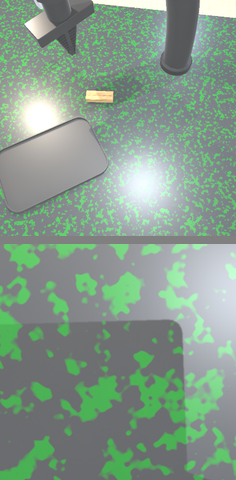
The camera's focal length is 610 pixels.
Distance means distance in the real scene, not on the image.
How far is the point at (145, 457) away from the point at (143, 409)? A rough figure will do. About 2cm.
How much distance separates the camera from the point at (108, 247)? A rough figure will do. About 22cm.
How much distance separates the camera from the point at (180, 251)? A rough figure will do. About 22cm.
